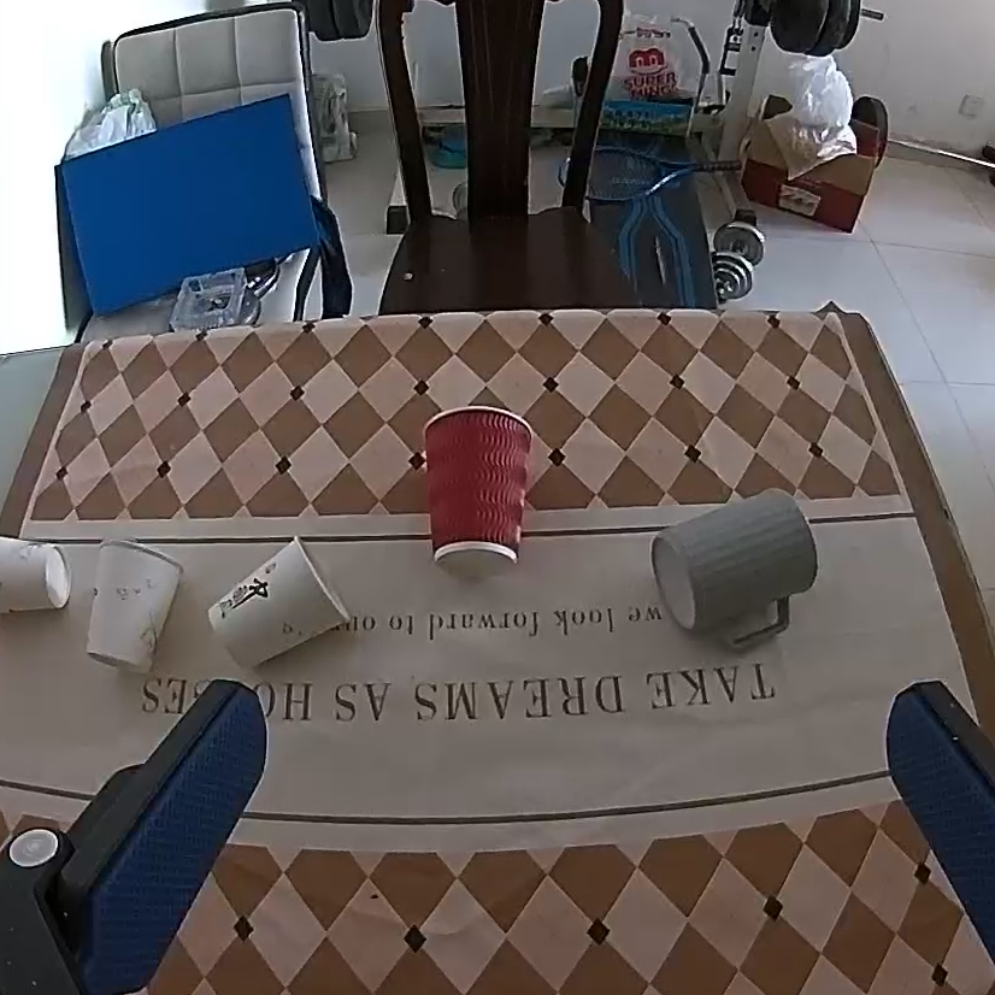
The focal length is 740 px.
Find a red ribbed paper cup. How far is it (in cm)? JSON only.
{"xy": [477, 446], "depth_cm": 55.7}
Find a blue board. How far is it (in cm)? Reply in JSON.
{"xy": [196, 196], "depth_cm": 111.3}
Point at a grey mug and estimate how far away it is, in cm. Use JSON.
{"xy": [732, 566], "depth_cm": 51.4}
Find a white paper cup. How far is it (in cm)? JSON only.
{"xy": [136, 577], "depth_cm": 49.0}
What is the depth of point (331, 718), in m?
0.51
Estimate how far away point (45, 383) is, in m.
0.67
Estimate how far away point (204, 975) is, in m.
0.38
